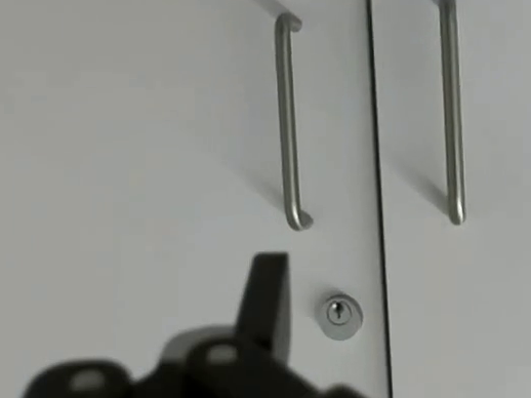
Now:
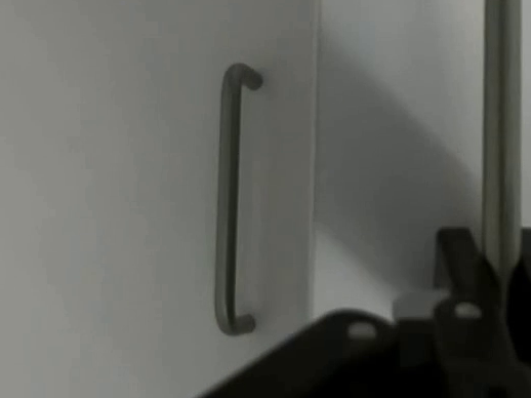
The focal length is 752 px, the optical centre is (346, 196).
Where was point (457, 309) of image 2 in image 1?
on the gripper
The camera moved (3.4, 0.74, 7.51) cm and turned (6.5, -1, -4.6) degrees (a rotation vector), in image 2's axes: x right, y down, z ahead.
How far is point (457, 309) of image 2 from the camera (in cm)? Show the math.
In image 1: it moves with the camera, so can't triangulate
Depth ≈ 12.8 cm
